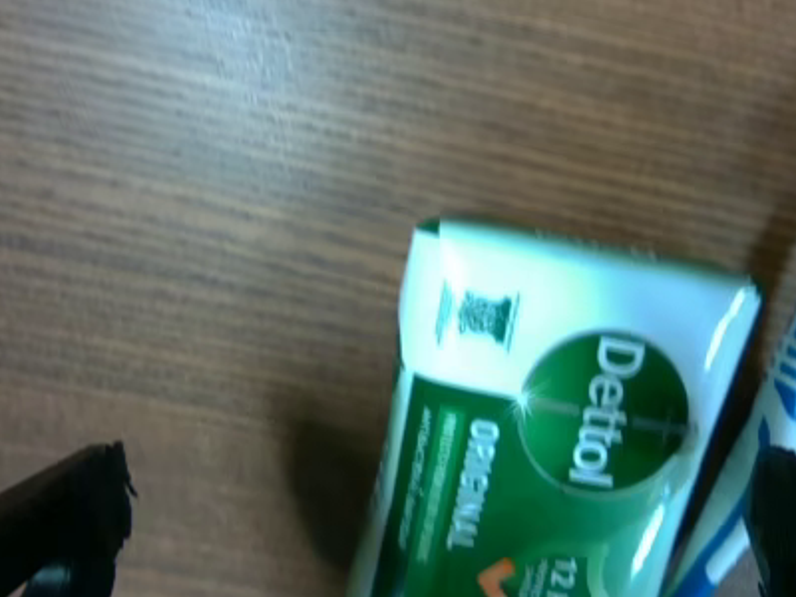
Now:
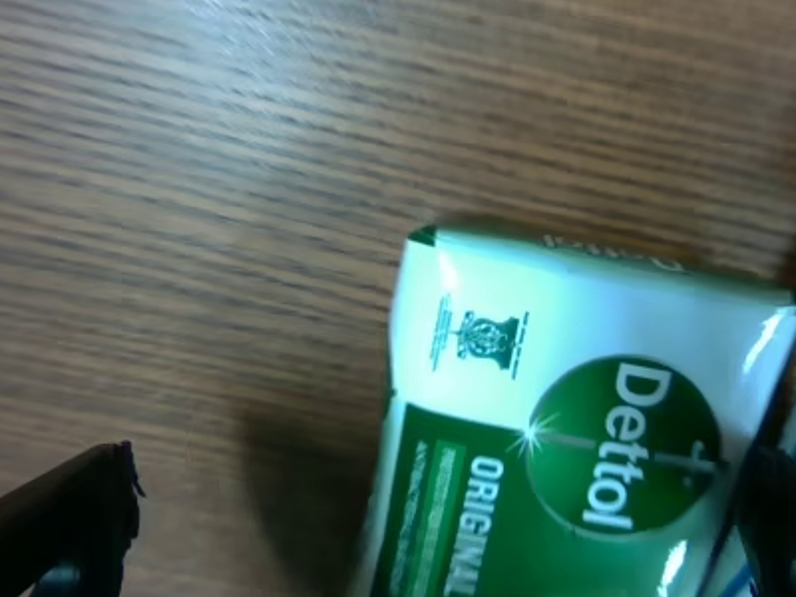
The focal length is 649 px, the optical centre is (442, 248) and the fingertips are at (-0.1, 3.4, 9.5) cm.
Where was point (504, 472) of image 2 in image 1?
[499, 435]
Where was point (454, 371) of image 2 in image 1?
[456, 344]
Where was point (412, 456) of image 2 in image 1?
[419, 421]
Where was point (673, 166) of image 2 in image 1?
[651, 169]
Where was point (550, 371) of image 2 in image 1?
[539, 344]
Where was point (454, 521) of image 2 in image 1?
[455, 479]
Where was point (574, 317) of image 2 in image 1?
[560, 296]
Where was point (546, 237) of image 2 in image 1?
[536, 230]
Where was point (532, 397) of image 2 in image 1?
[524, 367]
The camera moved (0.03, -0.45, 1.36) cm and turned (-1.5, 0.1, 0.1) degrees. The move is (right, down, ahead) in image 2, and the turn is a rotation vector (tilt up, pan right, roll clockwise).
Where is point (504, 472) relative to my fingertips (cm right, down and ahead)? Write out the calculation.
Match in image 1: (499, 435)
Lens distortion: small
Without the rotation = (499, 435) rotated by (1.5, -0.1, -0.1) degrees = (498, 417)
Disparity in y = 417 - 472 = -55 px
Pixels from centre = 417 - 248 = 169 px
Depth = (focal length * move down - pixels from centre * move ahead) / disparity = (649 * (-0.45) - 169 * 1.36) / (-55) = (-292.05 - 229.84) / (-55) = -521.89 / (-55) = 9.5 cm
Right of the camera = (x - centre x) * depth / focal length = (504 - 442) * 9.5 / 649 = 0.9 cm
Down from the camera = (y - centre y) * depth / focal length = (472 - 248) * 9.5 / 649 = 3.3 cm
Offset = (right, down, depth) - fingertips = (0.9, 3.3, 9.5) - (-0.1, 3.4, 9.5) = (1.0, -0.1, 0.0) cm
Is that point where the fingertips would close? yes
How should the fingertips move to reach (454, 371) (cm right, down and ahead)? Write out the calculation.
Match in image 1: (456, 344)
Lens distortion: small
Without the rotation = (456, 344) rotated by (1.5, -0.1, -0.1) degrees = (455, 327)
Disparity in y = 327 - 371 = -44 px
Pixels from centre = 327 - 248 = 79 px
Depth = (focal length * move down - pixels from centre * move ahead) / disparity = (649 * (-0.45) - 79 * 1.36) / (-44) = (-292.05 - 107.44) / (-44) = -399.49 / (-44) = 9.1 cm
Right of the camera = (x - centre x) * depth / focal length = (454 - 442) * 9.1 / 649 = 0.2 cm
Down from the camera = (y - centre y) * depth / focal length = (371 - 248) * 9.1 / 649 = 1.7 cm
Offset = (right, down, depth) - fingertips = (0.2, 1.7, 9.1) - (-0.1, 3.4, 9.5) = (0.3, -1.7, -0.4) cm
Is that point where the fingertips would close? maybe
